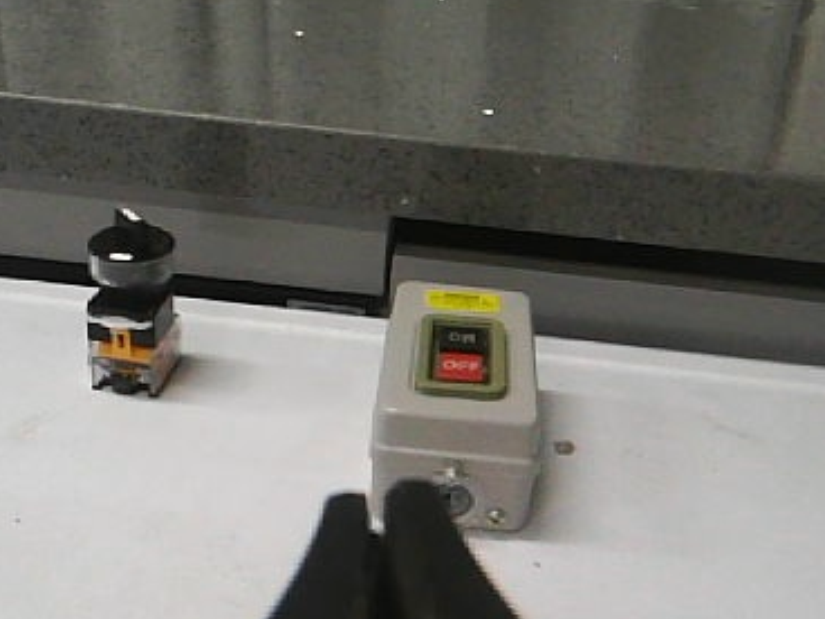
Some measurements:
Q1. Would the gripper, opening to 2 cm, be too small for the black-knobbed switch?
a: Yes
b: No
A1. a

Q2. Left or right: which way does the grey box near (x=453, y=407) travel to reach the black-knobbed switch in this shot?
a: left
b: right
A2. a

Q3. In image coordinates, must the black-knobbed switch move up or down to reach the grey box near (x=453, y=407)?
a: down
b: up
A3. a

